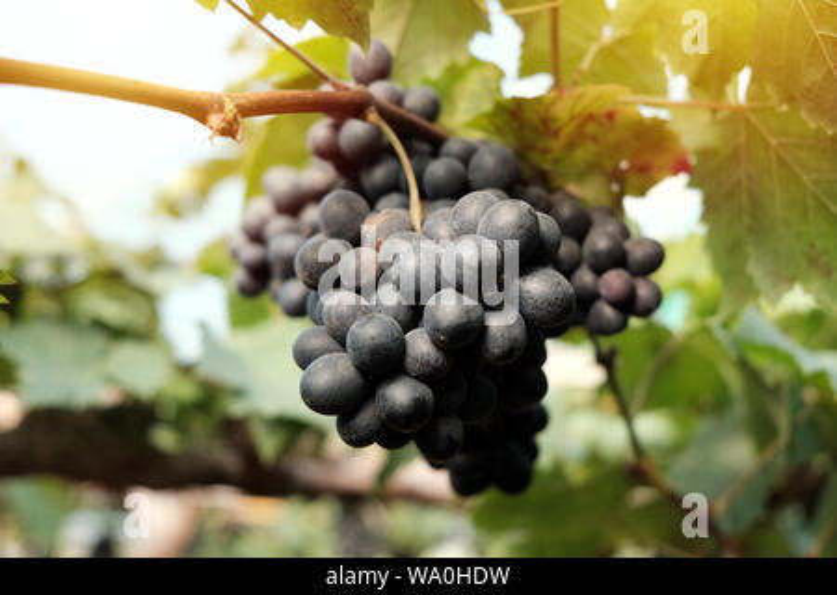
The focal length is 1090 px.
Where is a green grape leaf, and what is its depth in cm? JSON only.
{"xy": [588, 140], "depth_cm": 38.1}
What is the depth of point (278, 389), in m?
0.57
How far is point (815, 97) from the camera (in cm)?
35.3
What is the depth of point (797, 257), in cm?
40.3
